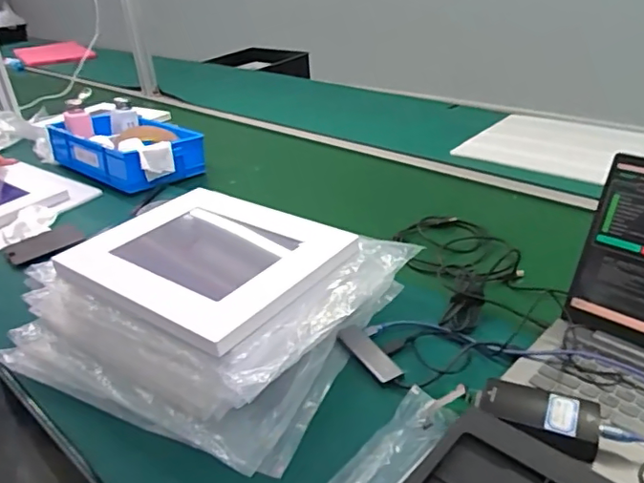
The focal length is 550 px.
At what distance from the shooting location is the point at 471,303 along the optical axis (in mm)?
690

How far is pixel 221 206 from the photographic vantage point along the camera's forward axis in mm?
812

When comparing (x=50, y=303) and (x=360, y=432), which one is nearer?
(x=360, y=432)

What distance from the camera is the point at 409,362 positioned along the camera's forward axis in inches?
25.46

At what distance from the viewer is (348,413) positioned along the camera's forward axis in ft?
1.890

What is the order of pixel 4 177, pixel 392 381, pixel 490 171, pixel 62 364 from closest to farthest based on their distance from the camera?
1. pixel 392 381
2. pixel 62 364
3. pixel 490 171
4. pixel 4 177

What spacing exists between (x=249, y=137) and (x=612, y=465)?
1.211 m

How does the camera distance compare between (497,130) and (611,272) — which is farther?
(497,130)

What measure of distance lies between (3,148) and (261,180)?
0.784m

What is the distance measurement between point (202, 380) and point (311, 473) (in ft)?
0.471

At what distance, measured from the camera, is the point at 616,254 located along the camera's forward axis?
2.060 ft

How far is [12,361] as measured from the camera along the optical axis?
67.7cm

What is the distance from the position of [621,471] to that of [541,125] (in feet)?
3.297

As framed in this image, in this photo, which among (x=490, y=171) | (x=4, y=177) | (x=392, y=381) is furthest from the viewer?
(x=4, y=177)

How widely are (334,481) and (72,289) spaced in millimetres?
401

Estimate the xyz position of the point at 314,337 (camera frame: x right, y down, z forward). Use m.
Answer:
(-0.008, 0.102, 0.586)

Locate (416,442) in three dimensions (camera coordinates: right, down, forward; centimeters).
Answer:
(9.2, 19.6, 53.7)

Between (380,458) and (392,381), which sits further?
(392,381)

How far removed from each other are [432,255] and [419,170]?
1.153 feet

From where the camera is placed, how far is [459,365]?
0.619 m

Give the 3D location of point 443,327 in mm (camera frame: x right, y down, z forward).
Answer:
(149, 106, 674)

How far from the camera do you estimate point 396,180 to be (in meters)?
1.159

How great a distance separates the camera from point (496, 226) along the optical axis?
3.297ft
